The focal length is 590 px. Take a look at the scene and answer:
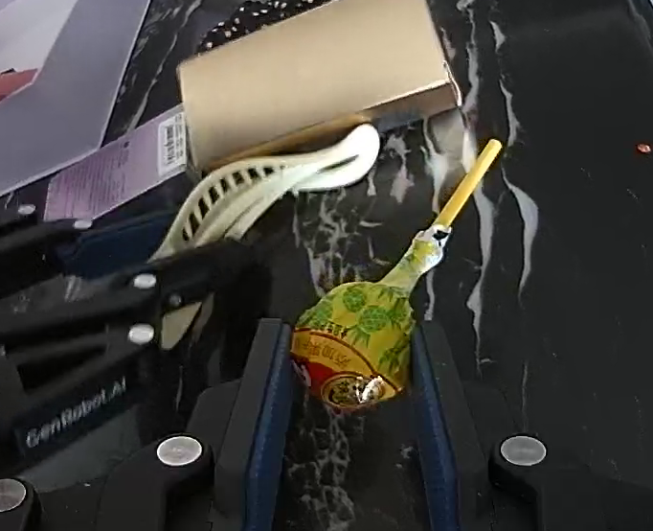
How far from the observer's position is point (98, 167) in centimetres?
27.4

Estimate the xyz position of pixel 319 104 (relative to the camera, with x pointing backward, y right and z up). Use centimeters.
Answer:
(-20.0, -0.3, 5.6)

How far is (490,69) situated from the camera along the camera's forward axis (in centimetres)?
22.2

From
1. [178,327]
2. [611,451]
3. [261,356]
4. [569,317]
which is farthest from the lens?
[178,327]

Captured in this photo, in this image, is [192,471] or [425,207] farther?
[425,207]

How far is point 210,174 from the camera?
212 mm

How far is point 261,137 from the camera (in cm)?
20.6

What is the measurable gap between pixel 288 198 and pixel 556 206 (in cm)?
10.4

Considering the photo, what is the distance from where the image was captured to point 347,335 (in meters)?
0.117

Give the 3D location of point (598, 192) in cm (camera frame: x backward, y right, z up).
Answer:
(-17.6, 8.9, 2.2)

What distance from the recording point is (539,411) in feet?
0.501

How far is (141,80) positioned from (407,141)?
193mm

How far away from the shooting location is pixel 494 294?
0.577 feet

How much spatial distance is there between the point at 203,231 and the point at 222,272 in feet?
0.066

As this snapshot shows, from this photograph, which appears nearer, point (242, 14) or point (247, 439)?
point (247, 439)

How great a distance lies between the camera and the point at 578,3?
220mm

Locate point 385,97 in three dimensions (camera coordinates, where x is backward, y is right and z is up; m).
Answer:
(-0.193, 0.020, 0.057)

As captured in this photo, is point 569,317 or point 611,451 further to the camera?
point 569,317

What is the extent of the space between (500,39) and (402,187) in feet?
0.270

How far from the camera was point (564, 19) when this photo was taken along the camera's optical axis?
0.716 ft

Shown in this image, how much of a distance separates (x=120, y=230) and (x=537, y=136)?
0.156 m

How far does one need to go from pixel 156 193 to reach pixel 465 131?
0.132m

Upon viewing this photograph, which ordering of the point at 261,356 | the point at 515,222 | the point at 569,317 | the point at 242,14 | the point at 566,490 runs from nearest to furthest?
the point at 566,490 → the point at 261,356 → the point at 569,317 → the point at 515,222 → the point at 242,14
